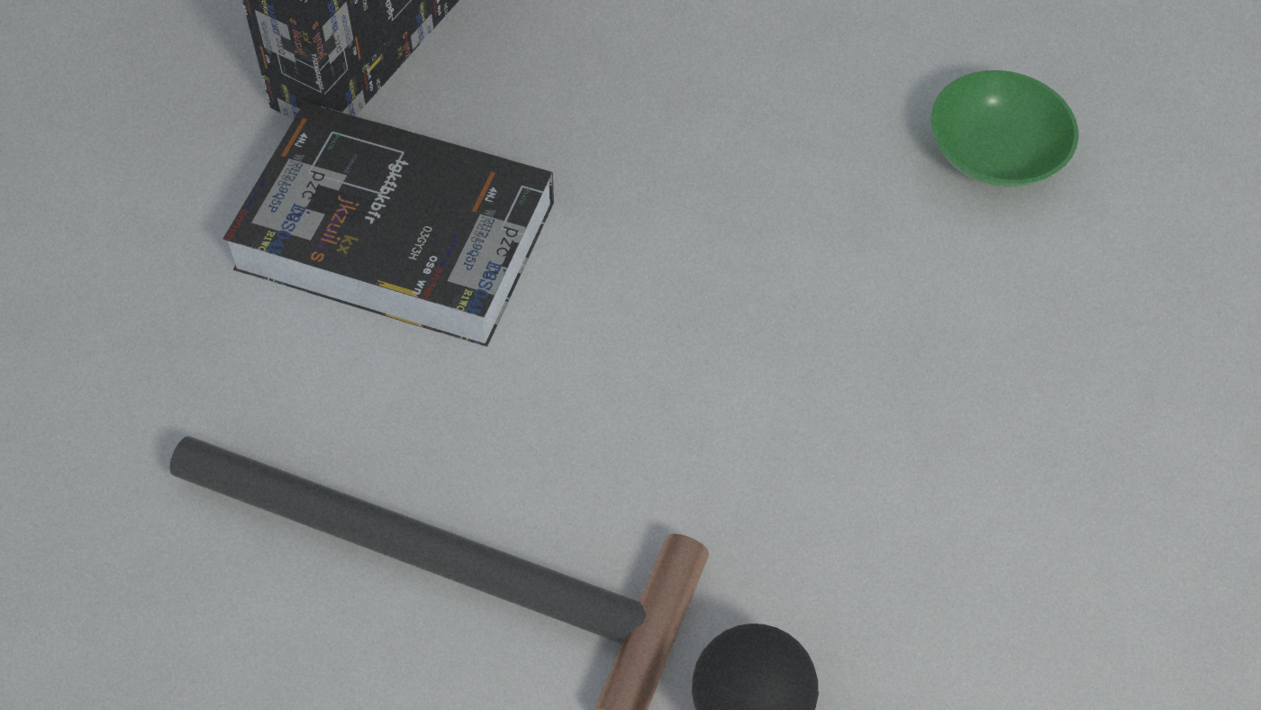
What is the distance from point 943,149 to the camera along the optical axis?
1.034 metres

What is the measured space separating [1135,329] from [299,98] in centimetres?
56.4

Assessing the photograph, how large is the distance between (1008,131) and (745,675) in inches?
18.26

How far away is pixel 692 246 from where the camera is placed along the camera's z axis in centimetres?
102.2

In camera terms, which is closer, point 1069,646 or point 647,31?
point 1069,646

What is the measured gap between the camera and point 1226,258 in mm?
1026

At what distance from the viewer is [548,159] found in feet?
3.472

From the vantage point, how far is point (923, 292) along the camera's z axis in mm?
1006

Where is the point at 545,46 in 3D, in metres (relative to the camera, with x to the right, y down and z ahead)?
(-0.060, -0.219, 1.112)

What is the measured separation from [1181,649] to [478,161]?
516 millimetres

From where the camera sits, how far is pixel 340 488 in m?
0.923

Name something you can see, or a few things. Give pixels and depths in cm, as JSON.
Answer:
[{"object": "book", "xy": [393, 223], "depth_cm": 98.5}, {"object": "bowl", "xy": [1003, 128], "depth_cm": 107.5}]

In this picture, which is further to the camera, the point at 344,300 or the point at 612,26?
the point at 612,26

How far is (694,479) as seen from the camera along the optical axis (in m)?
0.931

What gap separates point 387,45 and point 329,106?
0.218 ft

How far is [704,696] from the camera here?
0.810 m

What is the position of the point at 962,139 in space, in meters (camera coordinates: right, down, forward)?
(0.226, -0.147, 1.069)
